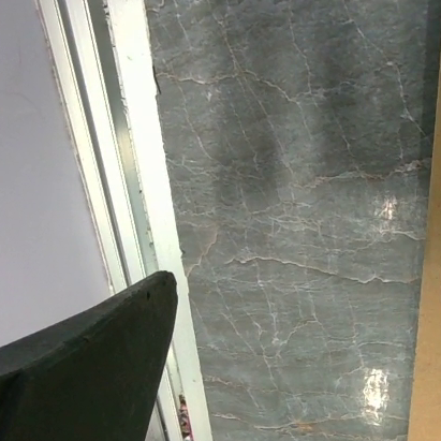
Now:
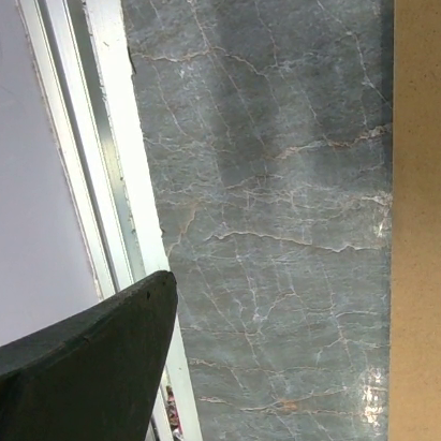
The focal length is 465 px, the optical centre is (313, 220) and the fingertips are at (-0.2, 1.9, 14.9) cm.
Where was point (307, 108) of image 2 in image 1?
[340, 138]
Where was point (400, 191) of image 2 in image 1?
[435, 228]
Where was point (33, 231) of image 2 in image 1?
[49, 240]
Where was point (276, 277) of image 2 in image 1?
[298, 303]
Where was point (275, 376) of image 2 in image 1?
[292, 398]
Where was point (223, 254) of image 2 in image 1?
[244, 278]
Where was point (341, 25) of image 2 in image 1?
[382, 54]
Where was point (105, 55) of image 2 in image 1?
[128, 68]
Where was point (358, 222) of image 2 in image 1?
[387, 255]
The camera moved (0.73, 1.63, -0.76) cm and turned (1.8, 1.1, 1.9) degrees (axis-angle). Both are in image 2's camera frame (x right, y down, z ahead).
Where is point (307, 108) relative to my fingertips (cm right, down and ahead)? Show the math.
Same point in image 1: (340, 138)
Lens distortion: small
With the camera's turn undone = (340, 138) rotated by (-1.8, -1.1, -1.9) degrees = (328, 152)
Parallax in y = 152 - 108 = 44 px
Pixels from centre = 152 - 220 = -68 px
Depth = (focal length * move down - pixels from centre * move ahead) / parallax = (465 * 1.63 - (-68) * (-0.76)) / 44 = (757.95 - 51.68) / 44 = 706.27 / 44 = 16.1 cm
Right of the camera = (x - centre x) * depth / focal length = (307 - 313) * 16.1 / 465 = -0.2 cm
Down from the camera = (y - centre y) * depth / focal length = (108 - 220) * 16.1 / 465 = -3.9 cm
Offset = (right, down, depth) - fingertips = (-0.2, -3.9, 16.1) - (-0.2, 1.9, 14.9) = (0.0, -5.8, 1.2) cm
Would the fingertips close on that exact spot? no
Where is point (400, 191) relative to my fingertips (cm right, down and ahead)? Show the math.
Same point in image 1: (435, 228)
Lens distortion: small
With the camera's turn undone = (435, 228) rotated by (-1.8, -1.1, -1.9) degrees = (426, 239)
Parallax in y = 239 - 191 = 48 px
Pixels from centre = 239 - 220 = 19 px
Depth = (focal length * move down - pixels from centre * move ahead) / parallax = (465 * 1.63 - 19 * (-0.76)) / 48 = (757.95 - (-14.44)) / 48 = 772.39 / 48 = 16.1 cm
Right of the camera = (x - centre x) * depth / focal length = (400 - 313) * 16.1 / 465 = 3.0 cm
Down from the camera = (y - centre y) * depth / focal length = (191 - 220) * 16.1 / 465 = -1.0 cm
Offset = (right, down, depth) - fingertips = (3.0, -1.0, 16.1) - (-0.2, 1.9, 14.9) = (3.2, -2.9, 1.2) cm
Would the fingertips close on that exact spot? no
